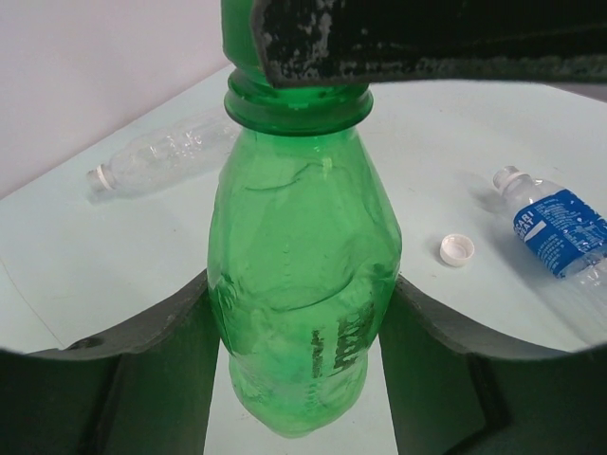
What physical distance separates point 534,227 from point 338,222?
12.60 inches

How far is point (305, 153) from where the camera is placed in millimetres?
81

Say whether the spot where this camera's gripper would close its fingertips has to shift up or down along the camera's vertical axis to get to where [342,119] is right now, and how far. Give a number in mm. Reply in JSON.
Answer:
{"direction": "up", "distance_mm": 41}

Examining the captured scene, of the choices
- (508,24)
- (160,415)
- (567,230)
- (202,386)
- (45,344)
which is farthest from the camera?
(45,344)

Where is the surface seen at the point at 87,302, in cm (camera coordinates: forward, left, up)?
(37.7, 22.5, -7.4)

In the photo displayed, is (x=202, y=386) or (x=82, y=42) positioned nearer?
(x=202, y=386)

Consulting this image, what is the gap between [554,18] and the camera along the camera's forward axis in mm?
46

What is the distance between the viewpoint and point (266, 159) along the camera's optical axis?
0.08 m

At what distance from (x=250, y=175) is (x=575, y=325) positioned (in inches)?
13.99

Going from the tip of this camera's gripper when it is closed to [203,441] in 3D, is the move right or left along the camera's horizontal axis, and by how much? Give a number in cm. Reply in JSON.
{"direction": "left", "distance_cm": 3.0}

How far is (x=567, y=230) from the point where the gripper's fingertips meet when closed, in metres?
0.28

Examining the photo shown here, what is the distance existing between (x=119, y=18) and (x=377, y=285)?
1.836 ft

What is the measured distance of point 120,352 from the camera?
0.07 m

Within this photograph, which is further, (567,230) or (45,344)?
(45,344)

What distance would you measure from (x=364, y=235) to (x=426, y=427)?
0.05 m

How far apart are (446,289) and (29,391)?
1.154 ft

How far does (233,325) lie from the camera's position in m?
0.11

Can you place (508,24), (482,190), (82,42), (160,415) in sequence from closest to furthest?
1. (508,24)
2. (160,415)
3. (482,190)
4. (82,42)

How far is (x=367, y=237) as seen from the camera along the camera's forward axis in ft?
0.31

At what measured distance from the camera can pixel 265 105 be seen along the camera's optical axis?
7.5cm

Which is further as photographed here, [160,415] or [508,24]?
[160,415]

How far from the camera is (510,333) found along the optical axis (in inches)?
12.70

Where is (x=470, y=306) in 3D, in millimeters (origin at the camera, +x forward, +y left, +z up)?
(340, -151, -70)

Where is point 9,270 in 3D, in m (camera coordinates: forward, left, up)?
(0.412, 0.333, -0.045)

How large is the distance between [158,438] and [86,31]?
0.55 meters

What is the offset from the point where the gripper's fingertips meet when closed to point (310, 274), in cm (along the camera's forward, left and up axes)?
(-5.9, -0.3, 0.7)

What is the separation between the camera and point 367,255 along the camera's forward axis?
0.317 ft
